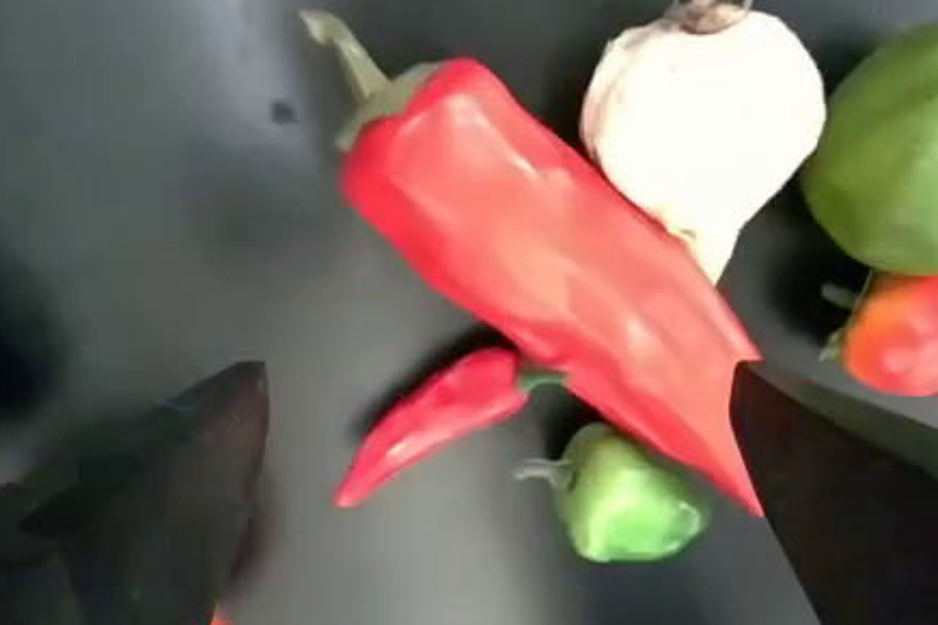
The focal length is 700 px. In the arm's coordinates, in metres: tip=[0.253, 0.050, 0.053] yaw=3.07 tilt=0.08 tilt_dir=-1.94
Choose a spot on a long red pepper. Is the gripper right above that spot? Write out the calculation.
Long red pepper: at (542, 261)
Spot straight below the gripper: (502, 330)
Gap right in the image ≈ 0.007 m
Gap up in the image ≈ 0.015 m
Image right, in the arm's axes = (cos(yaw), sin(yaw)) = (cos(3.07), sin(3.07)) = (-0.997, 0.072)
Image up, in the arm's axes = (-sin(yaw), cos(yaw)) = (-0.072, -0.997)
Move = gap right × image right + gap up × image up = 0.007 × (-0.997, 0.072) + 0.015 × (-0.072, -0.997) = (-0.008, -0.014) m
Target = tip + move = (0.253, 0.050) + (-0.008, -0.014) = (0.245, 0.036) m
Distance to move = √((-0.008)² + (-0.014)²) = 0.016 m
Lined up (within 0.02 m)? 0.016 < 0.02, so yes
